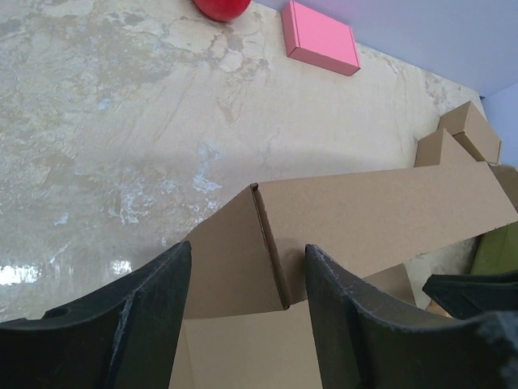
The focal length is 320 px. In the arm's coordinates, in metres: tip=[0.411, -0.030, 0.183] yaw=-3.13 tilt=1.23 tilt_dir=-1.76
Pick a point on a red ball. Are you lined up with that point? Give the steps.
Red ball: at (218, 12)
Going straight down, the gripper lands at: (162, 277)
Error right in the picture ≈ 0.028 m
Error up in the picture ≈ 0.312 m
Picture right, in the arm's axes = (cos(yaw), sin(yaw)) = (cos(-3.13), sin(-3.13)) = (-1.000, -0.012)
Picture up, in the arm's axes = (-sin(yaw), cos(yaw)) = (0.012, -1.000)
Move = error right × picture right + error up × picture up = 0.028 × (-1.000, -0.012) + 0.312 × (0.012, -1.000) = (-0.024, -0.312) m
Target = tip + move = (0.411, -0.030) + (-0.024, -0.312) = (0.387, -0.342) m
Distance to move = √((-0.024)² + (-0.312)²) = 0.313 m
Lined up (within 0.02 m)? 0.313 ≥ 0.02, so no
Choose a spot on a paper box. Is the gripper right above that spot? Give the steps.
Paper box: at (319, 40)
Going straight down, the gripper lands at: (162, 277)
Error right in the picture ≈ 0.186 m
Error up in the picture ≈ 0.348 m
Picture right, in the arm's axes = (cos(yaw), sin(yaw)) = (cos(-3.13), sin(-3.13)) = (-1.000, -0.012)
Picture up, in the arm's axes = (-sin(yaw), cos(yaw)) = (0.012, -1.000)
Move = error right × picture right + error up × picture up = 0.186 × (-1.000, -0.012) + 0.348 × (0.012, -1.000) = (-0.182, -0.350) m
Target = tip + move = (0.411, -0.030) + (-0.182, -0.350) = (0.229, -0.380) m
Distance to move = √((-0.182)² + (-0.350)²) = 0.394 m
Lined up (within 0.02 m)? 0.394 ≥ 0.02, so no
